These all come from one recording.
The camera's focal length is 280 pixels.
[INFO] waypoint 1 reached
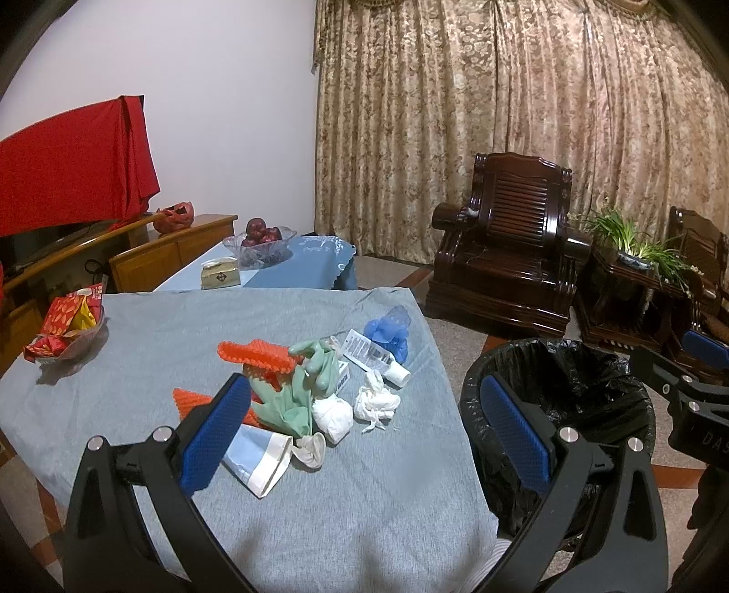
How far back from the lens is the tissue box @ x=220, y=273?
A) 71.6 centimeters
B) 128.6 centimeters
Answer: A)
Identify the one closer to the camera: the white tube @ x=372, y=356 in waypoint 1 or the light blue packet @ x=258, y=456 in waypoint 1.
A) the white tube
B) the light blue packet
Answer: B)
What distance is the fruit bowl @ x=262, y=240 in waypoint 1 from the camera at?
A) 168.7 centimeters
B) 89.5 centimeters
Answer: B)
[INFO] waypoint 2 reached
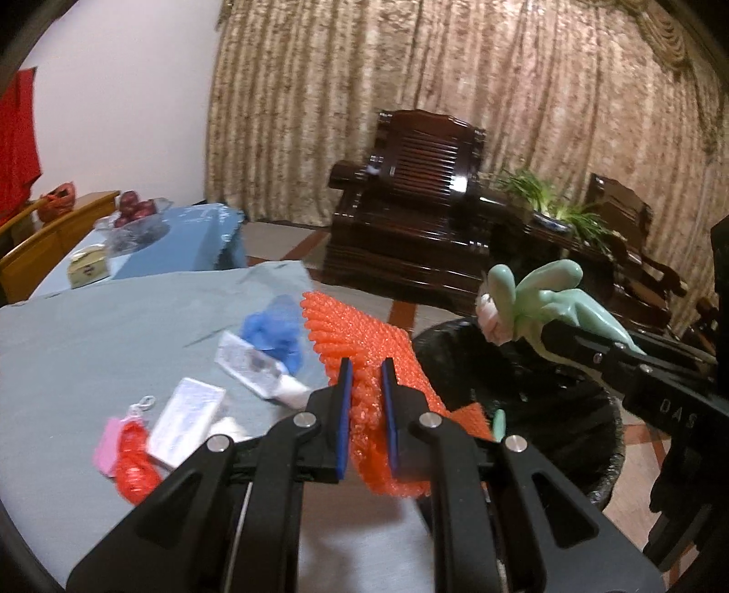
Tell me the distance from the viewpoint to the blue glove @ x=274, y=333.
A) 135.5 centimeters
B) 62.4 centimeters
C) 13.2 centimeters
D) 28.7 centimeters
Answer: D)
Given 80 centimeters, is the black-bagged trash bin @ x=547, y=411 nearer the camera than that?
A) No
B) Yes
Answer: B)
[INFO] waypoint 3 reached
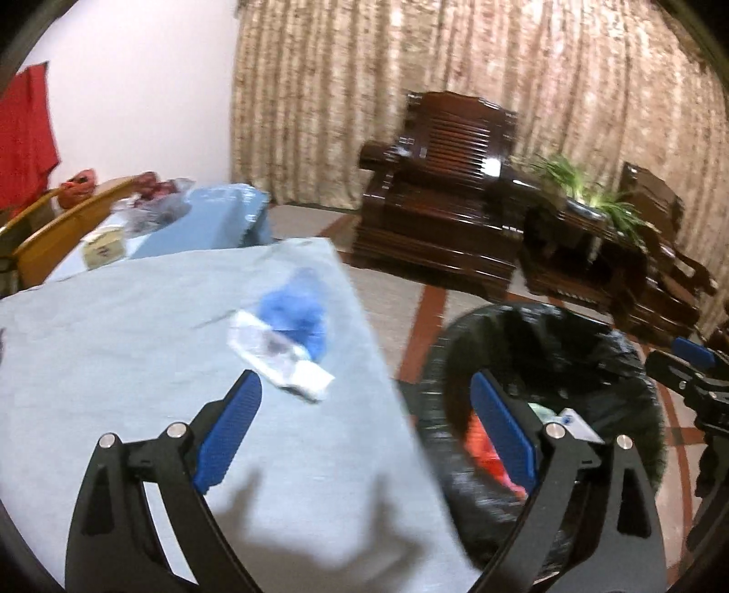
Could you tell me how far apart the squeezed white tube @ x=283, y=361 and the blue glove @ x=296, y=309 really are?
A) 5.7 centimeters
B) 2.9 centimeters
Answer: A)
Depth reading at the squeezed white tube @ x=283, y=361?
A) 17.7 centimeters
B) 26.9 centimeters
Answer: B)
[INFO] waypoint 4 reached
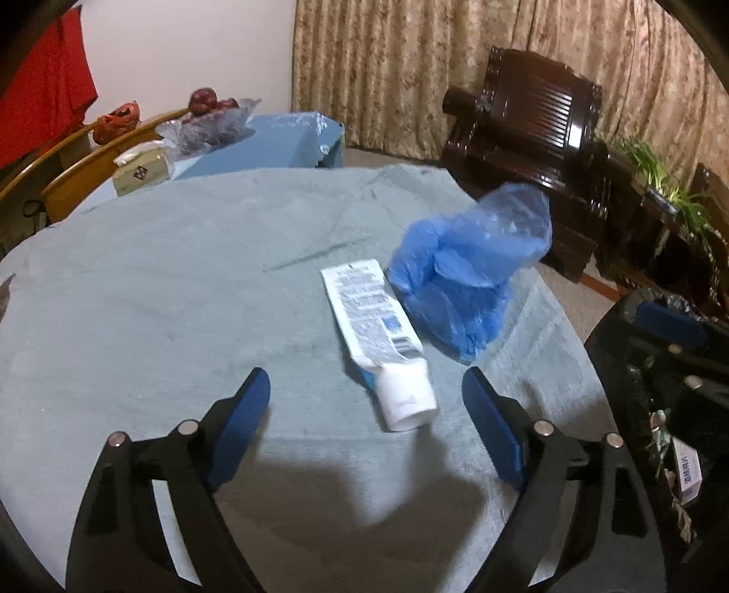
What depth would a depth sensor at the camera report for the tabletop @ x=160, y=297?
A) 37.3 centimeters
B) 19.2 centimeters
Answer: B)
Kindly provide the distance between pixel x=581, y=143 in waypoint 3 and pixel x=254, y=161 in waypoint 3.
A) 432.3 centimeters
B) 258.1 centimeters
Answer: B)
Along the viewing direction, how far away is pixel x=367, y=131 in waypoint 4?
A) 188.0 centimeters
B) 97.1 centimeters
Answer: A)
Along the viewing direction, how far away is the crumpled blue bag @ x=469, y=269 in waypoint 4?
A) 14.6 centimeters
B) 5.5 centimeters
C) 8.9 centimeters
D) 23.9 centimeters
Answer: A)
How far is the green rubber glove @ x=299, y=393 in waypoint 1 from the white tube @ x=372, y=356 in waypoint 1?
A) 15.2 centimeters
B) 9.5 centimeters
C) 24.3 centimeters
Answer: A)
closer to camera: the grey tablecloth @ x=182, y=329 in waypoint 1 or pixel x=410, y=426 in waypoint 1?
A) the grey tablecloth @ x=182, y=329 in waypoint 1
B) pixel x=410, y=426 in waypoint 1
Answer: B)
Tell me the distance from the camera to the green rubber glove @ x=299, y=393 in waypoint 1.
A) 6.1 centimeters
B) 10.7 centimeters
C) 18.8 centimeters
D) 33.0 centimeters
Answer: D)
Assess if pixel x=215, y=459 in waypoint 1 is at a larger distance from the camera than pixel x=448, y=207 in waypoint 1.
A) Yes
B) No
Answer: B)
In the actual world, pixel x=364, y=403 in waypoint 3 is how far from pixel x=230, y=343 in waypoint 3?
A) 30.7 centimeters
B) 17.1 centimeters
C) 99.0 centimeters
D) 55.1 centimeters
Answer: B)
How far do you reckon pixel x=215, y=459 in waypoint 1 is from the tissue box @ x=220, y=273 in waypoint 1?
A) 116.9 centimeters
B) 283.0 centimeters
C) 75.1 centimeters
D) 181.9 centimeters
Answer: C)
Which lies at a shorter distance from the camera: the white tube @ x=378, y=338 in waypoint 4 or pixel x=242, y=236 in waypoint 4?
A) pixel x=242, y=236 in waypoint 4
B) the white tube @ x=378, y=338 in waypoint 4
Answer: B)
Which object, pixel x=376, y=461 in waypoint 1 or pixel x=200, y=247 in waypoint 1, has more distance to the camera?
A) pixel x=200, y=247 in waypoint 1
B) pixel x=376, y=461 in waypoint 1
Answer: A)
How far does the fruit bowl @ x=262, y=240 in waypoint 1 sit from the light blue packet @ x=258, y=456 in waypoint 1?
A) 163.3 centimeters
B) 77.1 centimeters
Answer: B)
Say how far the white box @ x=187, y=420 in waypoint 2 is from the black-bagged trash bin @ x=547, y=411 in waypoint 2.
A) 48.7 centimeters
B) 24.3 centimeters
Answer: A)
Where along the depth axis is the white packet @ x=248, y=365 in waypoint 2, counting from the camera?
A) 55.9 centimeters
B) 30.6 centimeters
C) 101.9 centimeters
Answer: B)
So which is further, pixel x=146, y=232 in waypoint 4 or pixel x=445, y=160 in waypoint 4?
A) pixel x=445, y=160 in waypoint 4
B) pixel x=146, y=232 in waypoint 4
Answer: A)
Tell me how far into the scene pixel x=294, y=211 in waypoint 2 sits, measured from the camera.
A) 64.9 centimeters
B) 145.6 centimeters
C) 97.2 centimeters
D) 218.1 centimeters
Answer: D)
